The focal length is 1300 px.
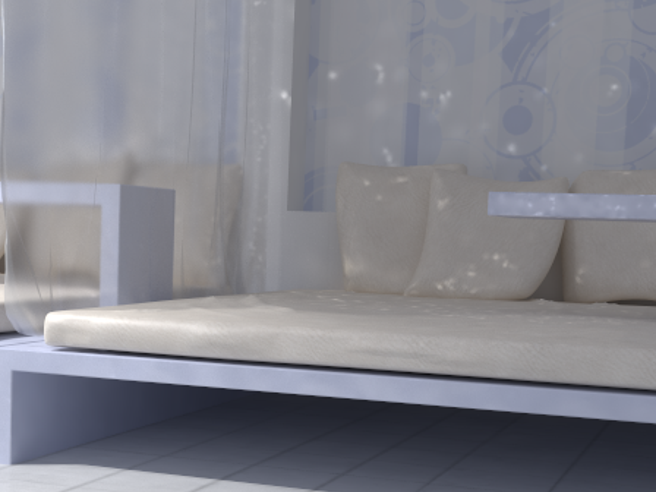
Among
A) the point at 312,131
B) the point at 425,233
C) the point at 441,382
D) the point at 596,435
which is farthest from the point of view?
the point at 312,131

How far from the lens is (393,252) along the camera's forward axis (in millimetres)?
4904

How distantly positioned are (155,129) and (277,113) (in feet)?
3.75

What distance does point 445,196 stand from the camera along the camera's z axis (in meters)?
4.81

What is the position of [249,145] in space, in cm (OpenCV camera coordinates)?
(-30, -38, 495)

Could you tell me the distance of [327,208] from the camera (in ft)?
17.5

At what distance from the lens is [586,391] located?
282 cm

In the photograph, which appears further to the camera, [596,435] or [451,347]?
[596,435]

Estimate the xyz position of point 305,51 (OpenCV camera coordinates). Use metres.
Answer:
(-0.09, -0.77, 5.31)

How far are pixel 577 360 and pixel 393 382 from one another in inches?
16.1

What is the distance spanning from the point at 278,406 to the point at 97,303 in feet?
3.29

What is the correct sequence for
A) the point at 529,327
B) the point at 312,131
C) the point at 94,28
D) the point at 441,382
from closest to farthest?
the point at 441,382 → the point at 529,327 → the point at 94,28 → the point at 312,131

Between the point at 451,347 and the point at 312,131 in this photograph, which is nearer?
the point at 451,347

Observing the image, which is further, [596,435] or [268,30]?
[268,30]

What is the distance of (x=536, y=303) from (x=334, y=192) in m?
1.17

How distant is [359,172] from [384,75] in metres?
0.46

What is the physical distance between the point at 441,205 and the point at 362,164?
1.41 ft

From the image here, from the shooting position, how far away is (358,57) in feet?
17.4

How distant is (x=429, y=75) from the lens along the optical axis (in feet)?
17.1

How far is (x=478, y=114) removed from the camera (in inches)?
203

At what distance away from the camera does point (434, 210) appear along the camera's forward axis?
4815 millimetres

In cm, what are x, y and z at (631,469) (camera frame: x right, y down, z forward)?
(84, 62, 361)

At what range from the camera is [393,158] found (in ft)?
17.2
